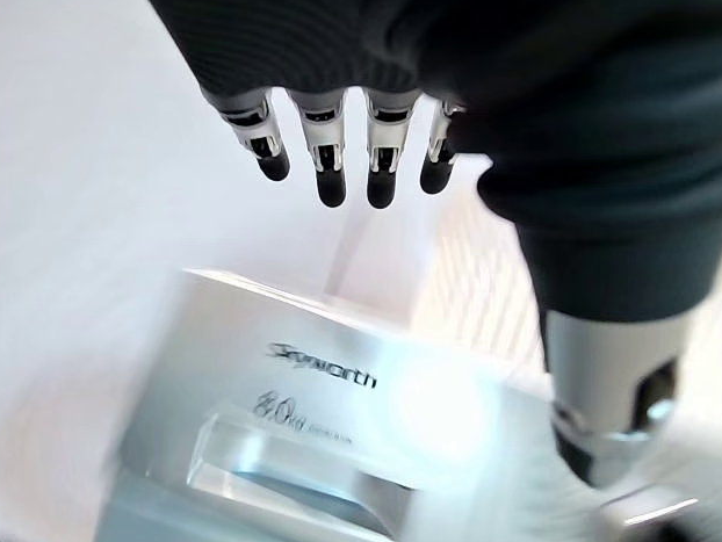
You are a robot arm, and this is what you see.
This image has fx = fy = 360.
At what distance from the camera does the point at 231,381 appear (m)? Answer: 0.220 meters
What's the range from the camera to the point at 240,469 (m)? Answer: 0.206 meters
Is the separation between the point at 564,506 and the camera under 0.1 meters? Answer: No
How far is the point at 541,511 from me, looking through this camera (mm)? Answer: 190 millimeters
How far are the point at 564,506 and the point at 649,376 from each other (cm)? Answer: 14.5 centimeters
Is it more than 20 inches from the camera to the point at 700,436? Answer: No
